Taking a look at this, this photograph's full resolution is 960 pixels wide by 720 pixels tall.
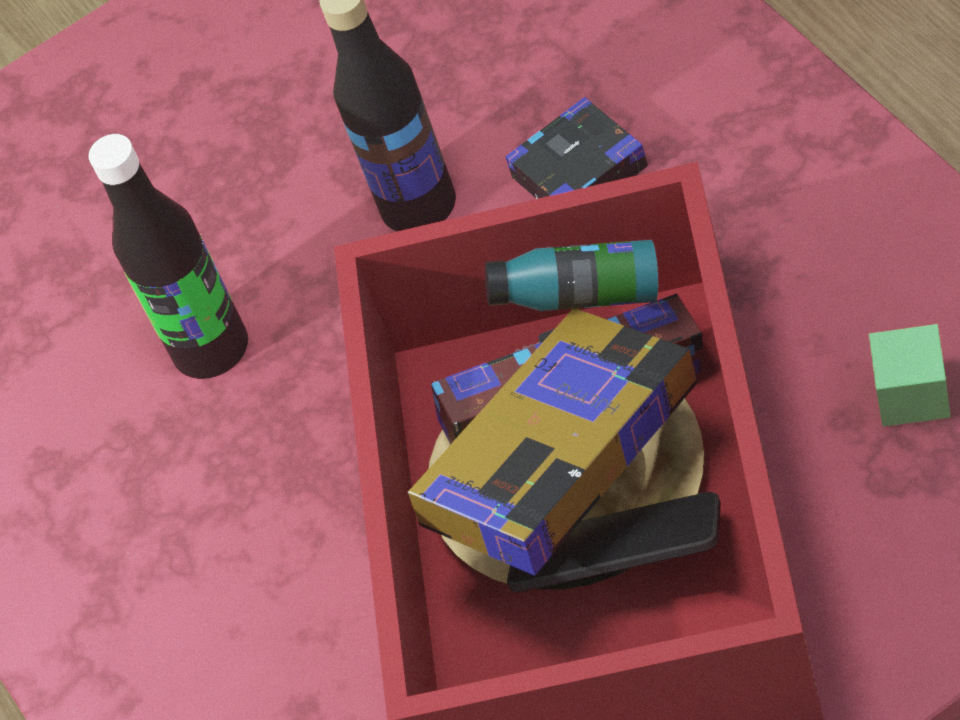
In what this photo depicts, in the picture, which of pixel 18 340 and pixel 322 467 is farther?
pixel 18 340

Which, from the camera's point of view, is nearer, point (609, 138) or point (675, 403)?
point (675, 403)

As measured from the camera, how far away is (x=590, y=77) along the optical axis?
6.782 feet

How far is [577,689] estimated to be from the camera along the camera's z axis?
5.371 ft

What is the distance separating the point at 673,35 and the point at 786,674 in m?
0.61

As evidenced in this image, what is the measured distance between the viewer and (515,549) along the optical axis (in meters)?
1.69

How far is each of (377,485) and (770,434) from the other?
0.29 metres

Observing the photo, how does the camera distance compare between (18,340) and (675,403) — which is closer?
(675,403)

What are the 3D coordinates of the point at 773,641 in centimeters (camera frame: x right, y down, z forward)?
(17.8, 17.1, 161.9)

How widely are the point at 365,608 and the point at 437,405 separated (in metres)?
0.15

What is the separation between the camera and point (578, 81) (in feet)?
6.78

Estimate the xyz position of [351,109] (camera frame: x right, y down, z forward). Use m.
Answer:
(-0.092, -0.179, 1.907)

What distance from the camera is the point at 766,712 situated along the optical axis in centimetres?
168.9

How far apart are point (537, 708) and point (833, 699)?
0.668ft

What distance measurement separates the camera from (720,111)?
6.626 ft

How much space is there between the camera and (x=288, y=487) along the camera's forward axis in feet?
6.25

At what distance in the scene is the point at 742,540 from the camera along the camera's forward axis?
1797mm

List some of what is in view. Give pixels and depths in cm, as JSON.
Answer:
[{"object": "box", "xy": [576, 153], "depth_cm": 199.0}, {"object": "phone", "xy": [628, 541], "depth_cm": 176.3}]
